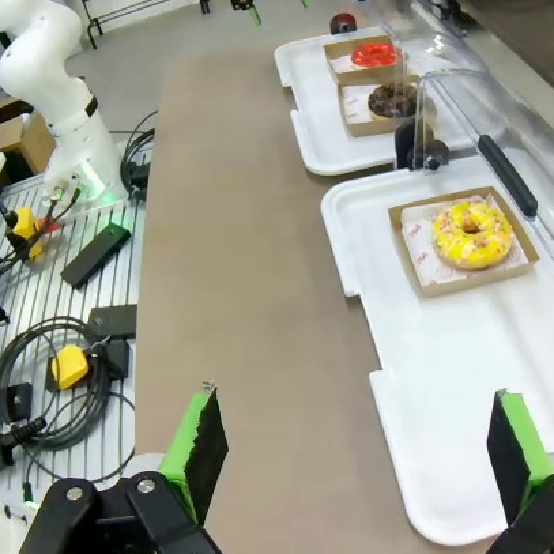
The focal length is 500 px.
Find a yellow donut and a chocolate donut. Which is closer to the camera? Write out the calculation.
Yellow donut: pixel (471, 232), depth ≈ 57.0 cm
Chocolate donut: pixel (392, 100), depth ≈ 76.4 cm
Compare the depths: 57.0 < 76.4
Closer: yellow donut
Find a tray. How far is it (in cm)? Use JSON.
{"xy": [434, 392], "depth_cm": 47.1}
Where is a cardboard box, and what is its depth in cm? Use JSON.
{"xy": [479, 277], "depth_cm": 53.0}
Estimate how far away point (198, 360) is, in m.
0.536
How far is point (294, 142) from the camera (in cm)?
76.7
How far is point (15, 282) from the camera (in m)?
0.859
